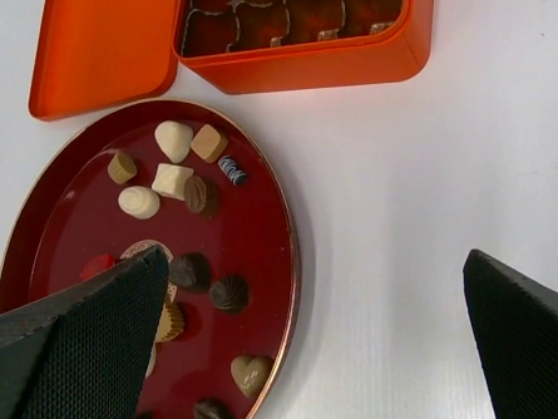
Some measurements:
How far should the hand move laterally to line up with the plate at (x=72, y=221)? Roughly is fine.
23 centimeters left.
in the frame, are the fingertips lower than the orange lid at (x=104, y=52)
Yep.
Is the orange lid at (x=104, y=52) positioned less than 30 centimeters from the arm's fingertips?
Nope.
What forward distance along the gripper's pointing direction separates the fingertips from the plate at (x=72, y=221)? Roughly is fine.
19 centimeters.
